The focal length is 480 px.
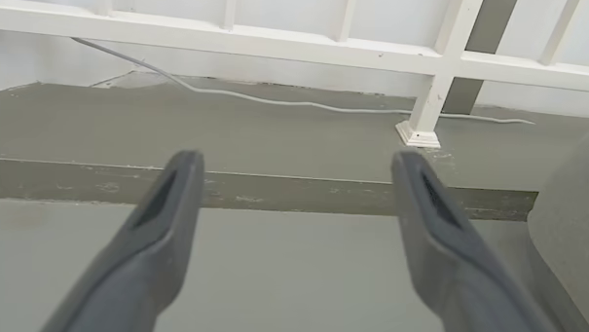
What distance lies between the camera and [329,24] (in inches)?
40.13

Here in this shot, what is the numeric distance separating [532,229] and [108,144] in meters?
0.653

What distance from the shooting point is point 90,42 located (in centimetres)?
81.2

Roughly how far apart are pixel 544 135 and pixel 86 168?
928 mm

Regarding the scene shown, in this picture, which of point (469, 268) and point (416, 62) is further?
point (416, 62)

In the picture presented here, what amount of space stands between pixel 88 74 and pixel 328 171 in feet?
1.668

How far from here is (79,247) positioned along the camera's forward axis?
67.2cm

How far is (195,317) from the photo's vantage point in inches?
24.36

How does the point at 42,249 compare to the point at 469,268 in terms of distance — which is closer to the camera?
the point at 469,268

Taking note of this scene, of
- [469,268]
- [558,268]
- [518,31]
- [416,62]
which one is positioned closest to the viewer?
[469,268]

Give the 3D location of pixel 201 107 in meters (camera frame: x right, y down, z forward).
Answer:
(-0.178, -0.112, 0.898)

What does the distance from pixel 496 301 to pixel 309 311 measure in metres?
0.612

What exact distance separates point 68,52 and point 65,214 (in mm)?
332

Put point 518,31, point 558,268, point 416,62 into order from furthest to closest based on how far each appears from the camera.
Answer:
1. point 518,31
2. point 416,62
3. point 558,268

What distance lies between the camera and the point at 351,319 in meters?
0.661

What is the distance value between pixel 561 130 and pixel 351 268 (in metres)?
0.663

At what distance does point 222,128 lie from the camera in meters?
0.854

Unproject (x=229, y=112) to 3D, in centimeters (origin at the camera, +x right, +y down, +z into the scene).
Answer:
(-12.3, -10.3, 89.7)

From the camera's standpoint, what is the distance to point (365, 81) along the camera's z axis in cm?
106.7

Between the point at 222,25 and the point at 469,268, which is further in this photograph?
the point at 222,25

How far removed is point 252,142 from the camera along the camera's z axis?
828mm

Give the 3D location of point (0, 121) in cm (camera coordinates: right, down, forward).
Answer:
(-47.9, -7.3, 75.3)

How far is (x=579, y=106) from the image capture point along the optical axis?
45.58 inches
